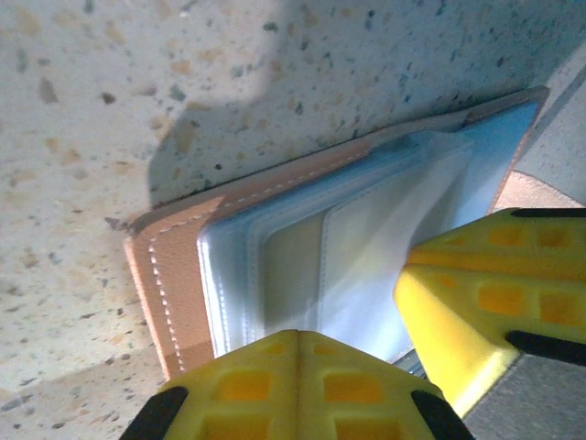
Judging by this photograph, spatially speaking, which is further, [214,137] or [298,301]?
[298,301]

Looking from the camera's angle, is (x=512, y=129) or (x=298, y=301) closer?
(x=298, y=301)

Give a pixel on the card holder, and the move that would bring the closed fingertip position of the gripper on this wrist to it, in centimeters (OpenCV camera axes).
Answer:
[174,275], offset (-2.5, -2.3, -2.3)

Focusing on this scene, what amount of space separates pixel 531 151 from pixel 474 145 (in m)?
0.104

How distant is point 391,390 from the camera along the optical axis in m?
0.063

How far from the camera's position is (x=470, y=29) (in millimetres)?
95

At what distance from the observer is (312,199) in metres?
0.077

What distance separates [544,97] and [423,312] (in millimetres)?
116

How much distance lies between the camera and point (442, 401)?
0.197 feet

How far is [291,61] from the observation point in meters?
0.065

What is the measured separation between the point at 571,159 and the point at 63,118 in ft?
1.074

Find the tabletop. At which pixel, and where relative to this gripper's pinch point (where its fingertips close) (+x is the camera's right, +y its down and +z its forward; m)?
(137,92), offset (-0.024, -0.053, -0.042)

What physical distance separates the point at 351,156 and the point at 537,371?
0.061 meters

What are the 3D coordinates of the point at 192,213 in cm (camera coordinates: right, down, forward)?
(-1.9, -0.1, 6.6)

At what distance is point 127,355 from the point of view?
0.258 feet

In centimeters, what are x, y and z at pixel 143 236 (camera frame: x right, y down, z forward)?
(-2.6, 0.3, 6.3)

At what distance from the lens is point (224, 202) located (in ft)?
0.226

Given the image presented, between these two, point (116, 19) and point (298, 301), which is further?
point (298, 301)

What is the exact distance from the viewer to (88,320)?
0.067m
